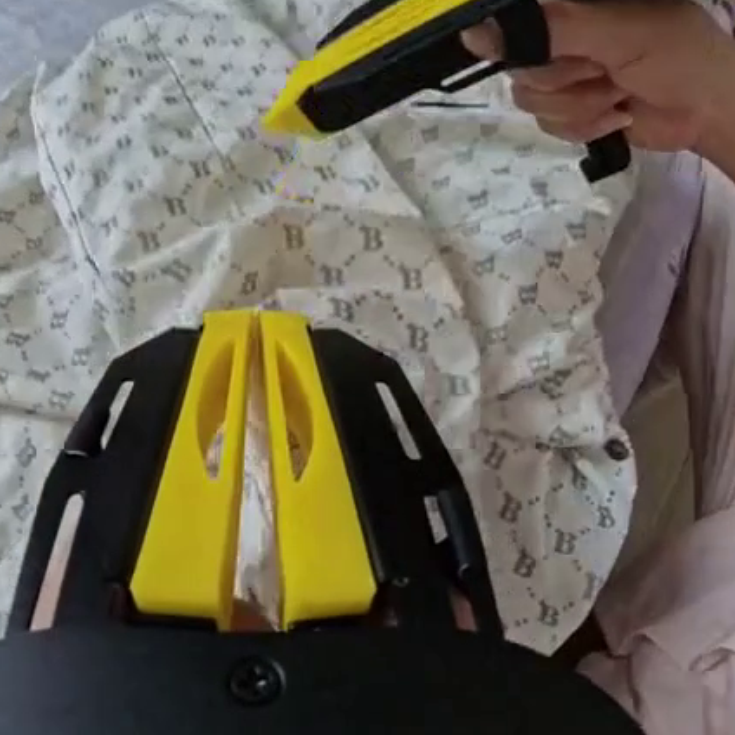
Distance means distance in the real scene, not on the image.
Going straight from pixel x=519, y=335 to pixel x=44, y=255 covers 30.8 centimetres.
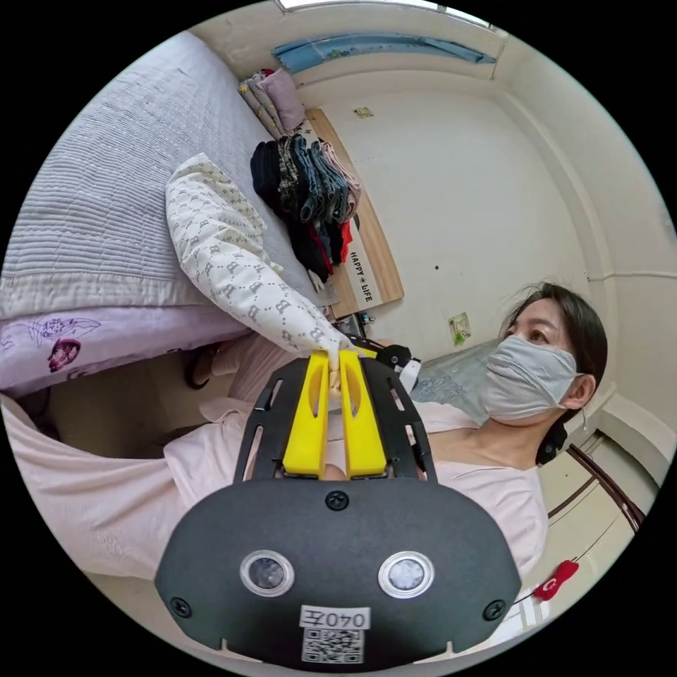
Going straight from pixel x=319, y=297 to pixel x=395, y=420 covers 114.3 centimetres.
